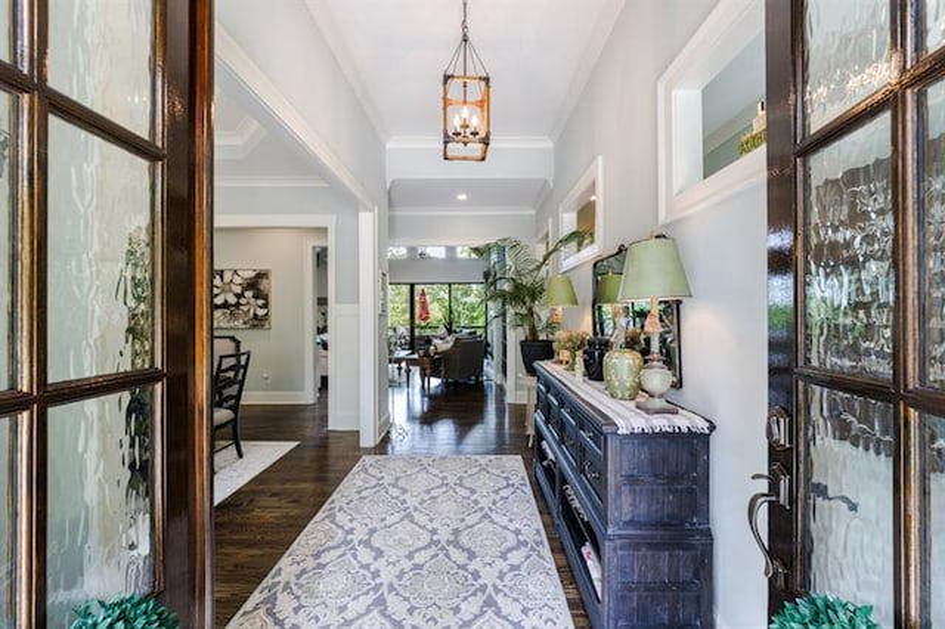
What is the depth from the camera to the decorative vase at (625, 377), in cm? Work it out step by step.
Edges: (623, 348), (623, 400)
Physical size parallel to the image plane: about 24.2 cm
Size in pixels = 400 - 348 = 52 px
Focal length: about 430 px
Distance from the camera = focal length * physical size / size in pixels = 430 * 24.2 / 52 = 200.1 cm
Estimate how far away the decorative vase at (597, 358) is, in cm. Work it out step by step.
Edges: (599, 337), (590, 380)
Physical size parallel to the image plane: about 25.9 cm
Size in pixels = sqrt((599 - 590)^2 + (380 - 337)^2) = 44 px
Distance from the camera = focal length * physical size / size in pixels = 430 * 25.9 / 44 = 253.1 cm
